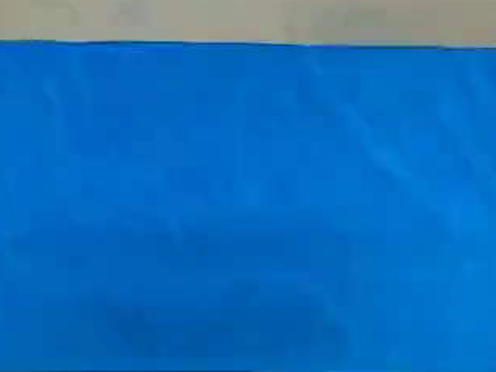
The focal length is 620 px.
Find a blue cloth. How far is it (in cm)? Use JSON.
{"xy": [78, 205], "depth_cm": 62.8}
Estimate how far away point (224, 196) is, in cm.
62.9
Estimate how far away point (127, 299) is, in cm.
64.5
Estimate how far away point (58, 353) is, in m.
0.66
